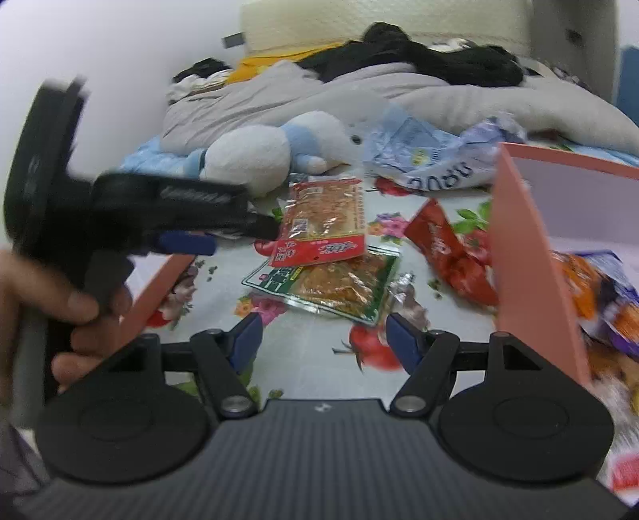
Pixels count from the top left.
### Pixel column 465, row 191 — depth?
390 millimeters

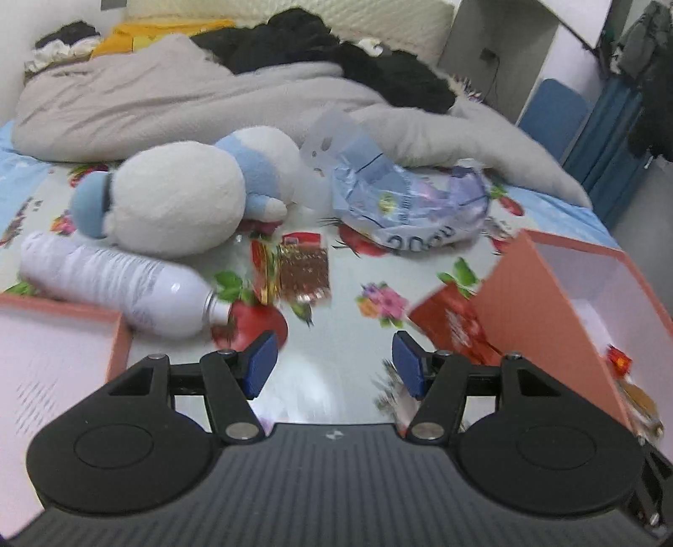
### Pixel column 328, row 245 — depth?
364 millimeters

